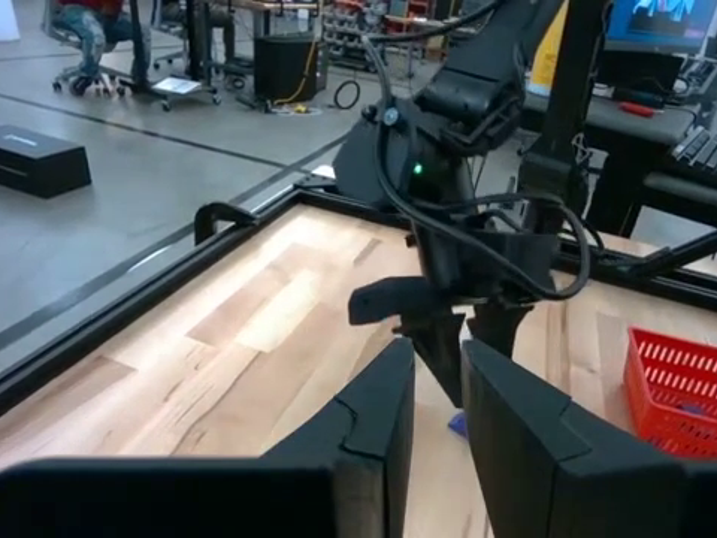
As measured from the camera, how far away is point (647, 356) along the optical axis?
442 millimetres

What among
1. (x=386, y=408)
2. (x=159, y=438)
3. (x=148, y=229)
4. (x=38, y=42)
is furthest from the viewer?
(x=38, y=42)

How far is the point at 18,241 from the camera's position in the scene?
2.17 meters

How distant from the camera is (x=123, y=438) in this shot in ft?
1.20

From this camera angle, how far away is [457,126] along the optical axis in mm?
359

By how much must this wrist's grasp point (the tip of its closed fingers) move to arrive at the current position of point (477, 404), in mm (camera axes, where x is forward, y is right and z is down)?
(-19, 4, 5)

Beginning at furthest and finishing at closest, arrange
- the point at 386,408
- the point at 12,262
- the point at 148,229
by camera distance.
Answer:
1. the point at 148,229
2. the point at 12,262
3. the point at 386,408

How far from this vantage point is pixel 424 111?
0.38m

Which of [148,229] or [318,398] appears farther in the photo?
[148,229]

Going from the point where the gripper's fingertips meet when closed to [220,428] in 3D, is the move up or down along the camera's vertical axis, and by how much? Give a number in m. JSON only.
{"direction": "down", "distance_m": 0.104}

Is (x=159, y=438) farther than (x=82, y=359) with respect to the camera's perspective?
No

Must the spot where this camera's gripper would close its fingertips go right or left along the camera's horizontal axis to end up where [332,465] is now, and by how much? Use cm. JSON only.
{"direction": "left", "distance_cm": 2.0}

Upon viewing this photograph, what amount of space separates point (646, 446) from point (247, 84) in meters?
4.89

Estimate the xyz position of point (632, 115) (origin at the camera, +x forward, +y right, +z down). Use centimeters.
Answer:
(95.4, 56.5, -31.6)

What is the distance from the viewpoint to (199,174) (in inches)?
117.48

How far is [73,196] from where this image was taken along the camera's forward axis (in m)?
2.58

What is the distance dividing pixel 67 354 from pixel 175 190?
2.50 metres

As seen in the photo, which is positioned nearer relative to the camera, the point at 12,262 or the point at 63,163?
the point at 12,262

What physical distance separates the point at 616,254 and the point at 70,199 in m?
2.63

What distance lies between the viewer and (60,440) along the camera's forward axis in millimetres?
361

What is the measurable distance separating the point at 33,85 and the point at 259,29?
181.8cm

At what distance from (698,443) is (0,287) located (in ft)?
7.29

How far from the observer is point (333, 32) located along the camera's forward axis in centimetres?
480.6

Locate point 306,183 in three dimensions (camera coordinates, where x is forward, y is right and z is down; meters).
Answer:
(0.778, -0.080, -0.136)

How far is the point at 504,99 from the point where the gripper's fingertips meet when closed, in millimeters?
311

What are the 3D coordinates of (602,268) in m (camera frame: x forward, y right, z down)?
(0.639, 0.335, -0.001)

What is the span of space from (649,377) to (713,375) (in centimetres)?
5.8
